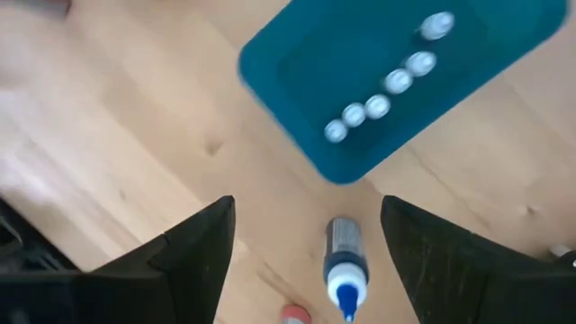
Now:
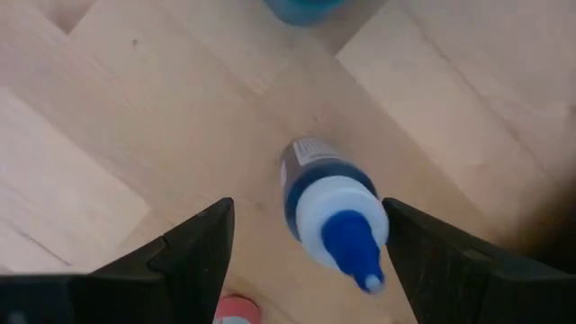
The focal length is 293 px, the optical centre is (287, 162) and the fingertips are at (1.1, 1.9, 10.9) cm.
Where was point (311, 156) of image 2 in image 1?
[339, 245]
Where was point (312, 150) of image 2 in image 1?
[340, 239]
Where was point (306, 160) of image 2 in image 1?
[336, 247]
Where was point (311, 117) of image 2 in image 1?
[346, 205]
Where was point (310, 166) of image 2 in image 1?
[337, 254]
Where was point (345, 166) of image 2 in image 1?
[355, 257]
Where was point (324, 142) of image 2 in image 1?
[351, 222]
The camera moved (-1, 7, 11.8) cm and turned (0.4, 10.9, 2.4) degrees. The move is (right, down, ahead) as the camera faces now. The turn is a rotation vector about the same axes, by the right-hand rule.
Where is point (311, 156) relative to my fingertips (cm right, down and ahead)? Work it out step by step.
Match in image 1: (339, 245)
Lens distortion: small
Corrected for the turn = (339, 245) rotated by (-0.4, -10.9, -2.4) degrees = (286, 245)
Disparity in y = 245 − 156 = 89 px
Pixels from centre = 245 − 162 = 83 px
Depth = (focal length × move down − pixels from centre × move ahead) / disparity = (293 × 7 − 83 × 11.8) / 89 = (2051 − 979.4) / 89 = 1071.6 / 89 = 12.0 cm
Right of the camera = (x − centre x) × depth / focal length = (311 − 287) × 12.0 / 293 = 1.0 cm
Down from the camera = (y − centre y) × depth / focal length = (156 − 162) × 12.0 / 293 = -0.2 cm
From the fingertips = (right, down, depth) − fingertips = (1.0, -0.2, 12.0) − (1.1, 1.9, 10.9) = (-0.1, -2.1, 1.1) cm
Would closing now pinch that exact spot? no
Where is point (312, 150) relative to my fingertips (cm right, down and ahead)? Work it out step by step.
Match in image 1: (340, 239)
Lens distortion: small
Corrected for the turn = (340, 239) rotated by (-0.4, -10.9, -2.4) degrees = (287, 239)
Disparity in y = 239 − 150 = 89 px
Pixels from centre = 239 − 162 = 77 px
Depth = (focal length × move down − pixels from centre × move ahead) / disparity = (293 × 7 − 77 × 11.8) / 89 = (2051 − 908.6) / 89 = 1142.4 / 89 = 12.8 cm
Right of the camera = (x − centre x) × depth / focal length = (312 − 287) × 12.8 / 293 = 1.1 cm
Down from the camera = (y − centre y) × depth / focal length = (150 − 162) × 12.8 / 293 = -0.5 cm
From the fingertips = (right, down, depth) − fingertips = (1.1, -0.5, 12.8) − (1.1, 1.9, 10.9) = (0.0, -2.4, 1.9) cm
Would closing now pinch that exact spot? no
